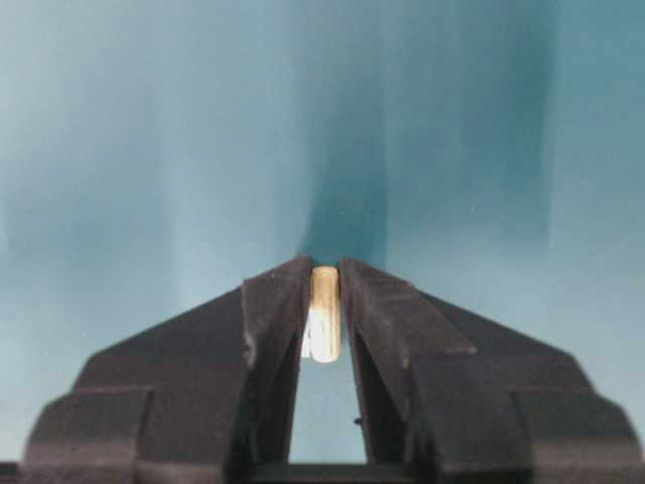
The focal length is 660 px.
The surface at (213,241) is how far from the camera? Answer in inches. Number only.
6.7
Please report the distance between the lens and the surface at (228,97). Answer in inches. Number only.
6.3
Work out how far the surface at (258,172) is from the surface at (213,241). Answer in inches. Number only.
0.9
What's the z-distance of the surface at (219,29) from the camera? Answer in inches. Number only.
6.1
